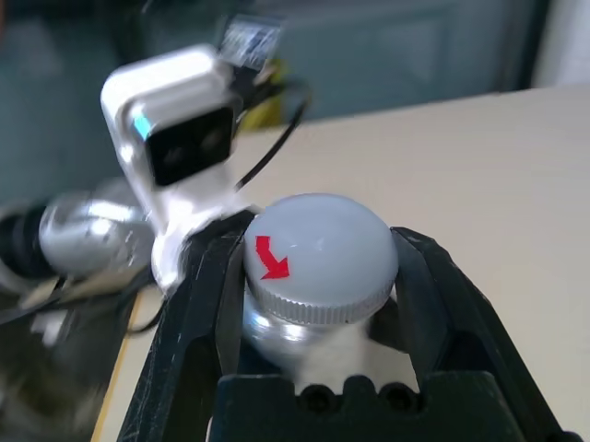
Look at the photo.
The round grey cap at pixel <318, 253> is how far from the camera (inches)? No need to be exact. about 4 in
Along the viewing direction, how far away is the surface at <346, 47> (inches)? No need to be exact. about 48 in
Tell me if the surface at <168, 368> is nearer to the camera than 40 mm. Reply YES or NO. NO
